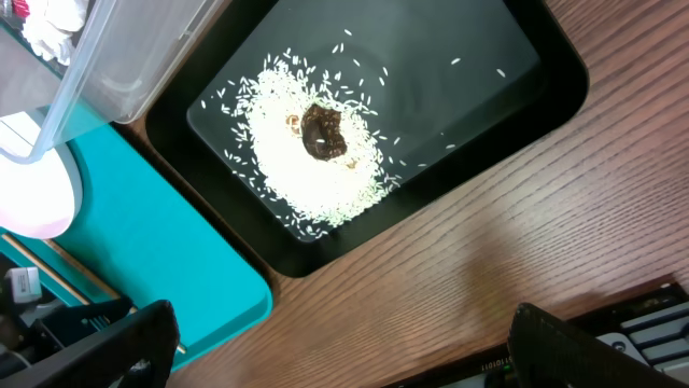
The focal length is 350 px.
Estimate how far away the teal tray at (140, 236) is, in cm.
39.6
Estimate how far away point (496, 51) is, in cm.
22.8
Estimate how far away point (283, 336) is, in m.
0.421
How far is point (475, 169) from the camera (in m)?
0.239
